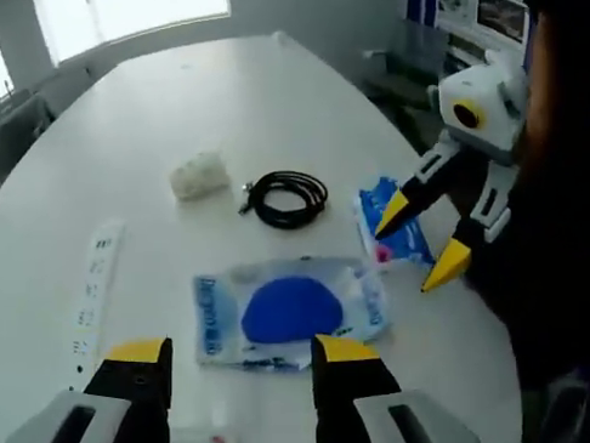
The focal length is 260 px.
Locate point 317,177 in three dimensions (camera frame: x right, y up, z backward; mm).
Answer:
(39, 74, -434)

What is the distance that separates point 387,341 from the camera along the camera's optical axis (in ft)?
0.871

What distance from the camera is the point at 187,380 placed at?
0.227m

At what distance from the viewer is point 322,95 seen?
65.9 centimetres

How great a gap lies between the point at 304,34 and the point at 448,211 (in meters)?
2.156

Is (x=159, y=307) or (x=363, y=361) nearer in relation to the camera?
(x=363, y=361)

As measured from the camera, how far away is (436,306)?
29.0cm

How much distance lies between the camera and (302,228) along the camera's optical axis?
365 millimetres

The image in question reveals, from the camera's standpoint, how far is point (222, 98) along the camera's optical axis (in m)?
0.650

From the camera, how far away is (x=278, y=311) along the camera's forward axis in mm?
268

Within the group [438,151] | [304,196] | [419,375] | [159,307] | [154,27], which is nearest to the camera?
[438,151]

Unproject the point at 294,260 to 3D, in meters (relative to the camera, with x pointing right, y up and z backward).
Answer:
(0.000, -0.049, -0.327)

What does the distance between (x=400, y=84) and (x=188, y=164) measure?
183.2 cm

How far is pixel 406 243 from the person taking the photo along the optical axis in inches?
12.90

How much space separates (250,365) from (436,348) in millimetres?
224

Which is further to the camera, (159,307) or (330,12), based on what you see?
(330,12)

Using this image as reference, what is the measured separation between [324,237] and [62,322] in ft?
1.356

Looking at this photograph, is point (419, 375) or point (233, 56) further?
point (233, 56)

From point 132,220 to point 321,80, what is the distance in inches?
27.10

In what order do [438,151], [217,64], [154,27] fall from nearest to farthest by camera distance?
[438,151]
[217,64]
[154,27]

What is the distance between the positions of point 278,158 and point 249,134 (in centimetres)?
11.0

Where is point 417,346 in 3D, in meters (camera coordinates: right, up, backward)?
(0.152, -0.148, -0.259)

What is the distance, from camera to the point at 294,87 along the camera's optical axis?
0.694 m
